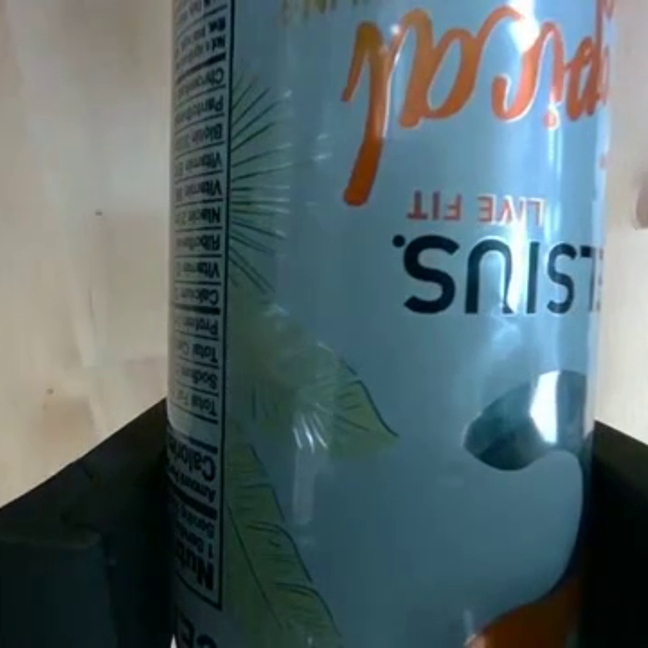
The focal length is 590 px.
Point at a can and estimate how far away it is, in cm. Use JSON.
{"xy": [387, 125], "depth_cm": 6.0}
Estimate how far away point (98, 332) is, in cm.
20.1
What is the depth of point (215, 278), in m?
0.067
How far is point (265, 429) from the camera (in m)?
0.064
